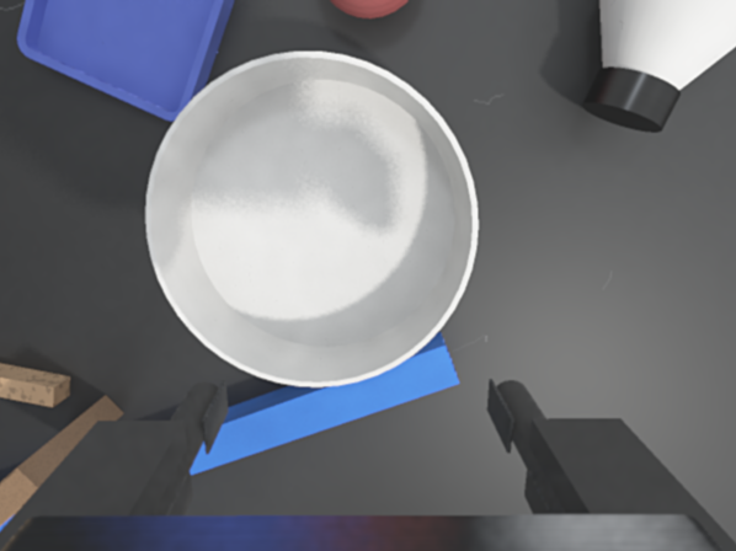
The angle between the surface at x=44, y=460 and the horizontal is 90°.
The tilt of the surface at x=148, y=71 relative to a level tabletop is 0°.
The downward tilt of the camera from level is 78°.
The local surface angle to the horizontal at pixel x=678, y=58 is 30°.
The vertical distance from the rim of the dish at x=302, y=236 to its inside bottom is 3.8 cm.
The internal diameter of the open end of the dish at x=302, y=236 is 12.5 cm.
